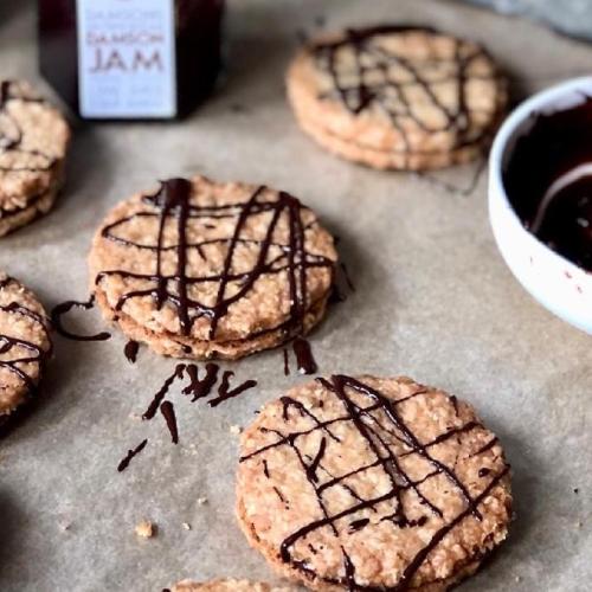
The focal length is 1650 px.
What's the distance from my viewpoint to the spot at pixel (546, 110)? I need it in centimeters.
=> The spot at pixel (546, 110) sits about 48.9 cm away.
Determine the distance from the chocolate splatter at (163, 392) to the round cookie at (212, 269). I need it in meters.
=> Close to 0.038 m.
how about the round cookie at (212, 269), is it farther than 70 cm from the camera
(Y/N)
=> N.
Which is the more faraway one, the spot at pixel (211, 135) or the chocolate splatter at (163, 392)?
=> My answer is the spot at pixel (211, 135).
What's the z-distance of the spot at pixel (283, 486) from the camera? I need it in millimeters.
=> Depth: 417 mm.
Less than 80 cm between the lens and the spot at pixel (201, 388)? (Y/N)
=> Y.
